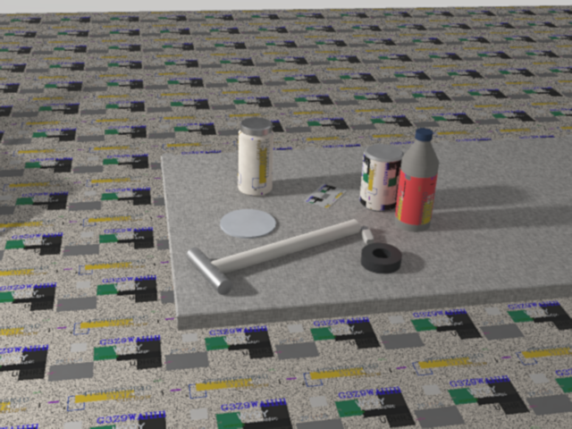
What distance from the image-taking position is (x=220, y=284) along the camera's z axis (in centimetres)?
119.6

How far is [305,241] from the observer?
4.325 ft

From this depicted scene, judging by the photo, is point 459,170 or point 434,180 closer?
point 434,180

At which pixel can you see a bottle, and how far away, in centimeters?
[417, 184], 135.1 centimeters

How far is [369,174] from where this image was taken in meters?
1.429

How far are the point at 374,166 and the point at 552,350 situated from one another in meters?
1.267

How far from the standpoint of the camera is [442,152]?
5.593 feet

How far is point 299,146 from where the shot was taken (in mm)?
3632

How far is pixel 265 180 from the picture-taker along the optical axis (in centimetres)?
148.1

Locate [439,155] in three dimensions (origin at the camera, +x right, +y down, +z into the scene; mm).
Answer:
(334, -130, 1692)

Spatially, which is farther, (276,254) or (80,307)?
(80,307)

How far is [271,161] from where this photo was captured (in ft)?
4.837

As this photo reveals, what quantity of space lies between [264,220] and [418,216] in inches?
10.94

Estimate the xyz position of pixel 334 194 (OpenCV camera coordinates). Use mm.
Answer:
(95, -39, 1513)

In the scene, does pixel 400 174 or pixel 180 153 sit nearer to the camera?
pixel 400 174

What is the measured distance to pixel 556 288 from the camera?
1270 mm

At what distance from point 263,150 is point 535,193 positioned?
0.556 m

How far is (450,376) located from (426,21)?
386.0 centimetres
